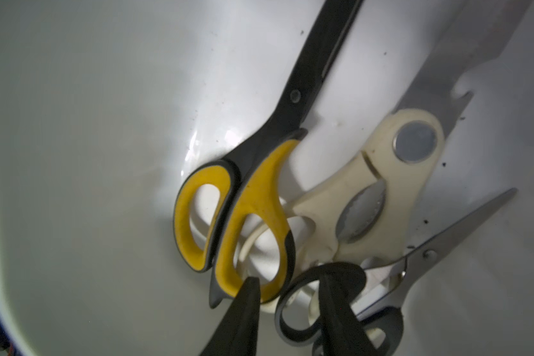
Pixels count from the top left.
Input: What planar move lines the claw up with the scissors at pixel (243, 174), no forward motion? Tell me briefly.
Output: That's 1.7 cm to the left and 4.1 cm up.
Input: Is the gripper going to be short of the scissors at pixel (243, 174) even after moving 5 cm in the direction it points? Yes or no?
Output: No
